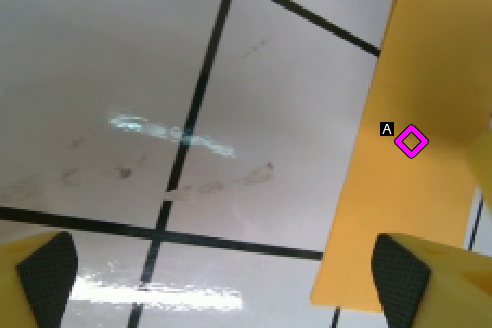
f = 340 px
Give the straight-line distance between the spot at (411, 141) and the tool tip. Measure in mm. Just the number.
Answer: 132
